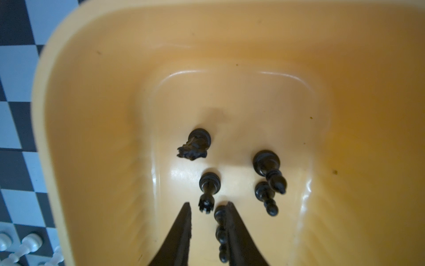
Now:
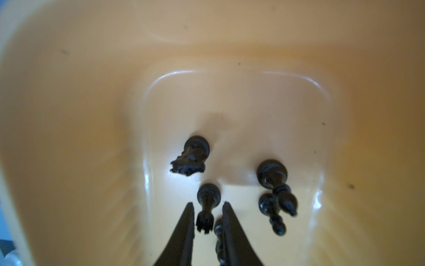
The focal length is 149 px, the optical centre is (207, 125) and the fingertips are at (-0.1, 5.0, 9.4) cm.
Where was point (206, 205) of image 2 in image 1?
[207, 189]
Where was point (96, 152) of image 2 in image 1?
[113, 140]
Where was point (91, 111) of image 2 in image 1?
[111, 104]
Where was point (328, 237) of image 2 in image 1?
[318, 222]
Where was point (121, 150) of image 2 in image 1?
[132, 140]
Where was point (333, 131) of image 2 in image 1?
[319, 124]
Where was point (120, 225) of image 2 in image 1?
[129, 209]
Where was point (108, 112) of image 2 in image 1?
[123, 105]
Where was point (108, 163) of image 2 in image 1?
[121, 151]
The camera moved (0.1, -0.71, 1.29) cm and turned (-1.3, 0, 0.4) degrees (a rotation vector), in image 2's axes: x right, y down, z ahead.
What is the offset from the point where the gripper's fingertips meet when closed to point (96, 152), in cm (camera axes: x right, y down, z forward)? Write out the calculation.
Same point in image 1: (113, 140)
Lens distortion: small
Corrected for the turn = (113, 140) rotated by (1.3, 0, -0.4) degrees = (113, 137)
Disparity in x = 113 - 96 = 17 px
Pixels from centre = 113 - 207 = -94 px
Depth = (focal length * move right - pixels from centre * move ahead) / disparity = (149 * 0.1 - (-94) * 1.29) / 17 = (14.9 - (-121.26)) / 17 = 136.16 / 17 = 8.0 cm
Right of the camera = (x - centre x) * depth / focal length = (96 - 207) * 8.0 / 149 = -6.0 cm
Down from the camera = (y - centre y) * depth / focal length = (152 - 125) * 8.0 / 149 = 1.4 cm
From the fingertips = (right, down, depth) - fingertips = (-6.0, 1.4, 8.0) - (-0.1, 5.0, 9.4) = (-5.9, -3.6, -1.4) cm
Between the fingers? no
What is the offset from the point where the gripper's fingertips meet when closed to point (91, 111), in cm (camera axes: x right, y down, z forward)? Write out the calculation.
Same point in image 1: (111, 104)
Lens distortion: small
Corrected for the turn = (111, 104) rotated by (1.3, 0, -0.4) degrees = (111, 101)
Disparity in x = 111 - 91 = 20 px
Pixels from centre = 111 - 207 = -96 px
Depth = (focal length * move right - pixels from centre * move ahead) / disparity = (149 * 0.1 - (-96) * 1.29) / 20 = (14.9 - (-123.84)) / 20 = 138.74 / 20 = 6.9 cm
Right of the camera = (x - centre x) * depth / focal length = (91 - 207) * 6.9 / 149 = -5.4 cm
Down from the camera = (y - centre y) * depth / focal length = (111 - 125) * 6.9 / 149 = -0.6 cm
From the fingertips = (right, down, depth) - fingertips = (-5.4, -0.6, 6.9) - (-0.1, 5.0, 9.4) = (-5.3, -5.6, -2.5) cm
Between the fingers? no
